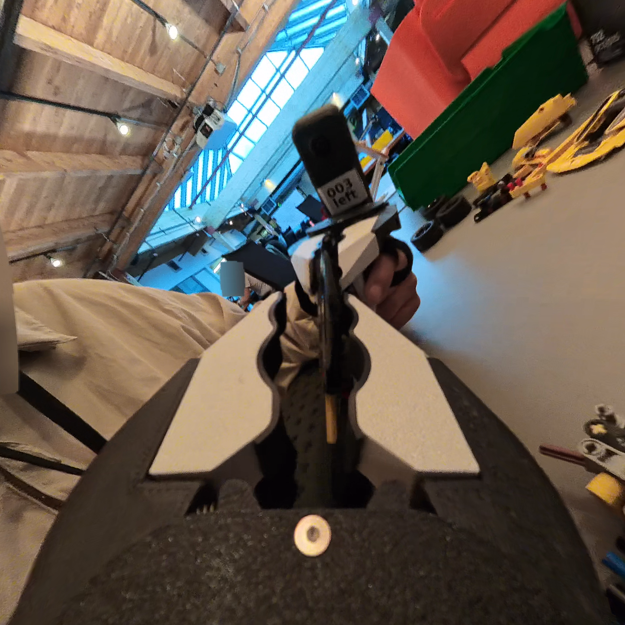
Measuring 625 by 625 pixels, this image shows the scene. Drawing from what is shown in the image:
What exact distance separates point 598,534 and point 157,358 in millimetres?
389

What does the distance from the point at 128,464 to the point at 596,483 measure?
13.9cm

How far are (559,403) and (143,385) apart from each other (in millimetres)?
355

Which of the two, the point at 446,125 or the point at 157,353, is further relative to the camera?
the point at 446,125

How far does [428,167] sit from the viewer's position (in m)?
0.511

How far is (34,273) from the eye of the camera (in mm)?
4592

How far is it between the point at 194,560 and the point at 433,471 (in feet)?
0.154

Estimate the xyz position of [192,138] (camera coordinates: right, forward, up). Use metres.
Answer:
(-1.788, 4.680, 2.557)

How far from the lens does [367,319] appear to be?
112mm

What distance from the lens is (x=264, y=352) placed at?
0.097 meters

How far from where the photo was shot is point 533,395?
0.531 feet

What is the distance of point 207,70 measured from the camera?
172.19 inches

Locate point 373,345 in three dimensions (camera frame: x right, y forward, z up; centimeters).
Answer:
(2.0, 9.9, -1.2)

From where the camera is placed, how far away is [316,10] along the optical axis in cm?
509.7

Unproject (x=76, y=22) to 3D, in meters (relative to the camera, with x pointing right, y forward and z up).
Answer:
(-2.062, 2.834, 2.525)

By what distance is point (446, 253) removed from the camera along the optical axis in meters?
0.385

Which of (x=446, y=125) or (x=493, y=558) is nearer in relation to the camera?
(x=493, y=558)

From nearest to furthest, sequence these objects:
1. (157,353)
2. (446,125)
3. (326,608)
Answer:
(326,608) → (157,353) → (446,125)

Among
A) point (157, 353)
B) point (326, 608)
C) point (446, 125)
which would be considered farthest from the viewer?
point (446, 125)

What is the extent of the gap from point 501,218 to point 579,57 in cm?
30.2

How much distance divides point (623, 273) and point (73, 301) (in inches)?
19.91

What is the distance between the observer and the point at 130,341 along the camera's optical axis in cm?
36.0
